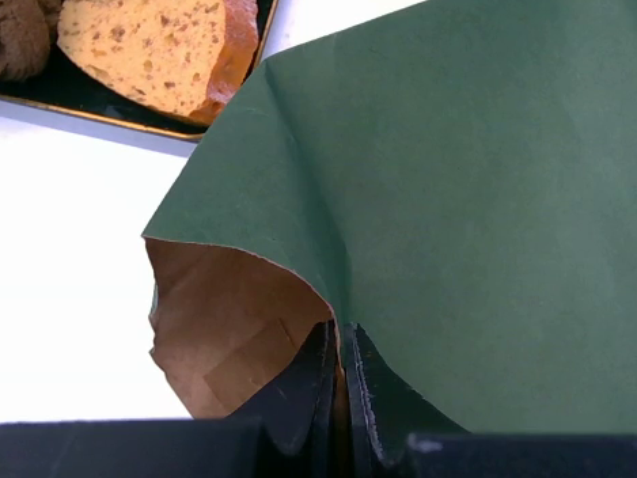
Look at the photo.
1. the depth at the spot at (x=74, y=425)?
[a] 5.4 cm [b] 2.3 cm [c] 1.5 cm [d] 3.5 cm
[d]
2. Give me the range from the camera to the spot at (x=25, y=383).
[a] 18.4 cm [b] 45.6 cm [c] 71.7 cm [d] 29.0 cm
[d]
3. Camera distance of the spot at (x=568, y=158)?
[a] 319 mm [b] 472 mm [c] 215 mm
[a]
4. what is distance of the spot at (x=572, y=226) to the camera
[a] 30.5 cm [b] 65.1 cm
[a]
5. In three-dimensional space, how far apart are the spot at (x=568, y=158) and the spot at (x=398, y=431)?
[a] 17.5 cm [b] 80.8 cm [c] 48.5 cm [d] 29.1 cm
[d]
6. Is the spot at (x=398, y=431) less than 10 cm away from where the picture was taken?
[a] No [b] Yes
[b]
